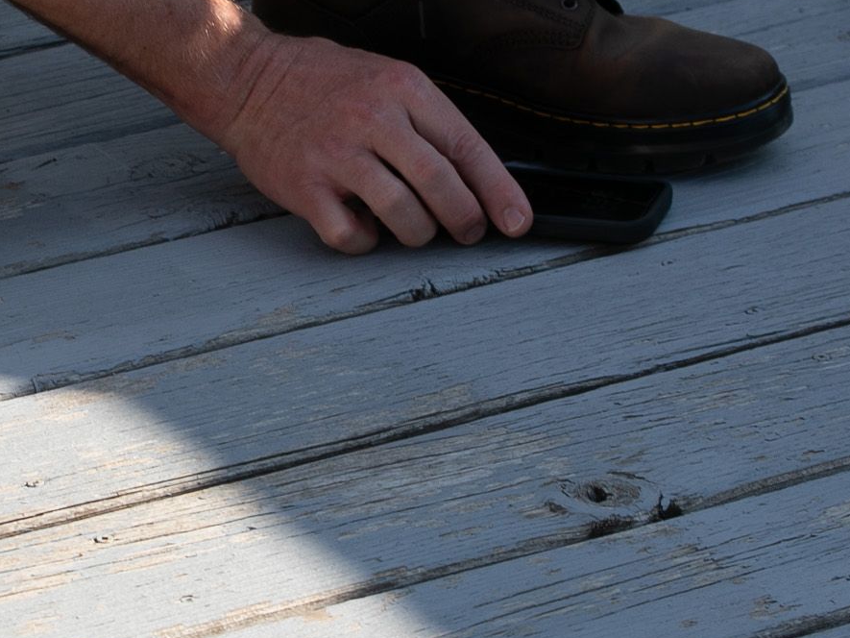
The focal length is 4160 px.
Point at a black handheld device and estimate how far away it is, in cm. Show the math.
Pixel: (592, 206)
Endpoints: (522, 194), (667, 213)
Span in pixels = √((667 - 522)² + (213 - 194)²) = 146 px
Physical span ≈ 7.5 cm
Depth = focal length × physical span / span in pixels = 4160 × 7.5 / 146 = 213.7 cm
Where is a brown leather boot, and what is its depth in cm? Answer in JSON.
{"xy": [527, 43], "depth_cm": 222.0}
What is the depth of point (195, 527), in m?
1.95
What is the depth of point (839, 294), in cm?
211.2
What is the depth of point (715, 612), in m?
1.89
